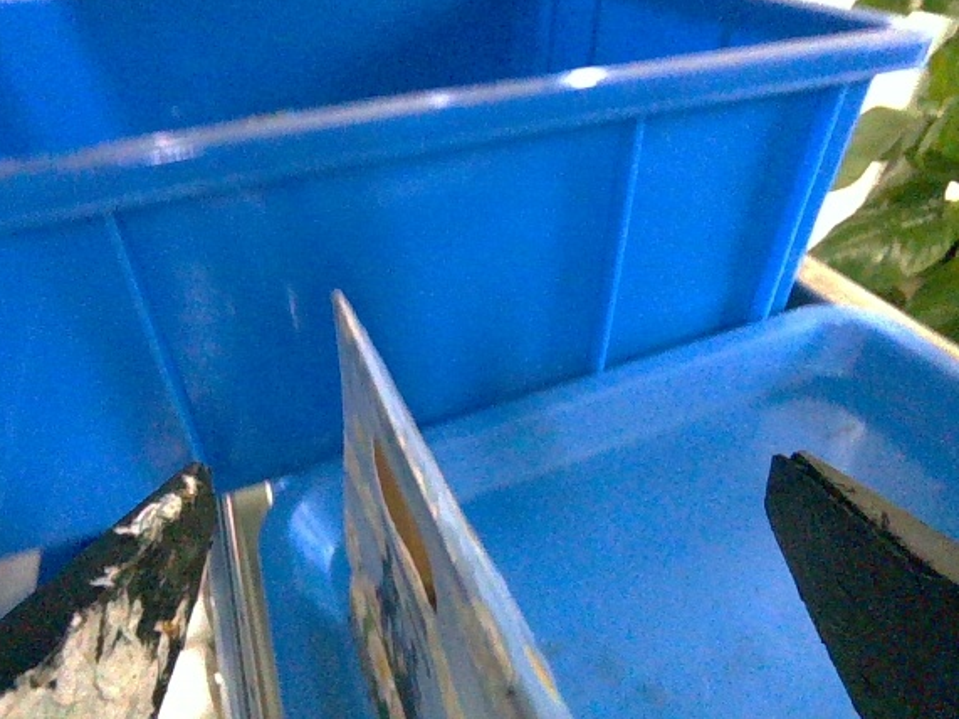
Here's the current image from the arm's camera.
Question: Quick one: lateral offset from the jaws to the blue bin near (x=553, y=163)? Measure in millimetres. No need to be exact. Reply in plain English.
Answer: For the fingers to line up with the blue bin near (x=553, y=163), the hand should shift 33 millimetres right.

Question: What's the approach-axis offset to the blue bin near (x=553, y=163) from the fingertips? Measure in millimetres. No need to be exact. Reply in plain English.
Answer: Measured along the approach axis, the fingertips are short of the blue bin near (x=553, y=163) by 174 millimetres.

